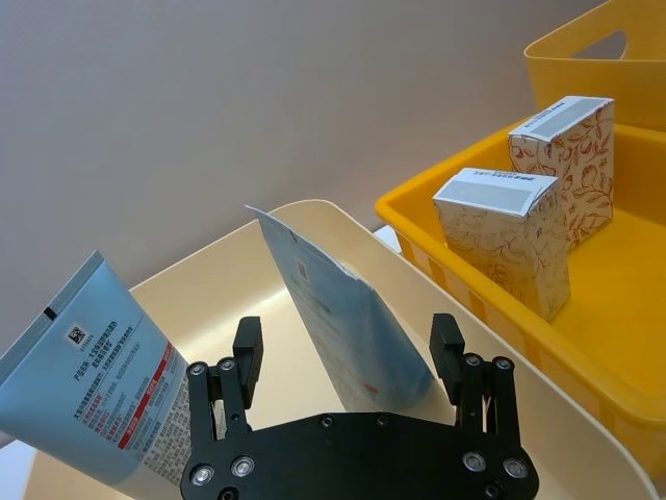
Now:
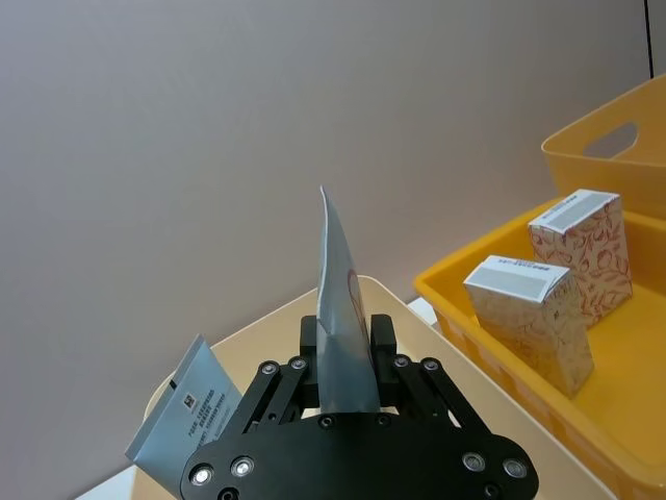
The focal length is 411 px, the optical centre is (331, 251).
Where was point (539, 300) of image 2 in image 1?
[522, 213]
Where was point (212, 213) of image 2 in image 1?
[135, 119]
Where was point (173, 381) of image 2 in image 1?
[51, 309]
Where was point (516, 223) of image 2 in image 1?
[491, 140]
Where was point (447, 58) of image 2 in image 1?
out of view
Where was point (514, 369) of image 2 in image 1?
[489, 294]
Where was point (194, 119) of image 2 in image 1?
out of view
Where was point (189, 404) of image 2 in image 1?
[77, 339]
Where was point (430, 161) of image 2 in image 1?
[397, 69]
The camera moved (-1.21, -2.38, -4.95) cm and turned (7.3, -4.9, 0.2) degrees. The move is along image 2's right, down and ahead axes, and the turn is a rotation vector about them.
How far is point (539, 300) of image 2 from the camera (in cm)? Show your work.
Same point in image 1: (522, 213)
Lens distortion: small
With the camera's turn undone = (522, 213) rotated by (-7.3, 4.9, -0.2) degrees = (566, 264)
Parallax in y = 264 - 300 = -36 px
Pixels from centre = 264 - 251 = 13 px
Depth = (focal length * move down - pixels from centre * move ahead) / parallax = (411 * (-2.38) - 13 * (-4.95)) / (-36) = (-978.18 - (-64.35)) / (-36) = -913.83 / (-36) = 25.4 cm
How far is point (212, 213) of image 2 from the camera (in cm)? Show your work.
Same point in image 1: (135, 119)
Lens distortion: small
With the camera's turn undone = (135, 119) rotated by (-7.3, 4.9, -0.2) degrees = (181, 179)
Parallax in y = 179 - 213 = -34 px
Pixels from centre = 179 - 251 = -72 px
Depth = (focal length * move down - pixels from centre * move ahead) / parallax = (411 * (-2.38) - (-72) * (-4.95)) / (-34) = (-978.18 - 356.4) / (-34) = -1334.58 / (-34) = 39.3 cm
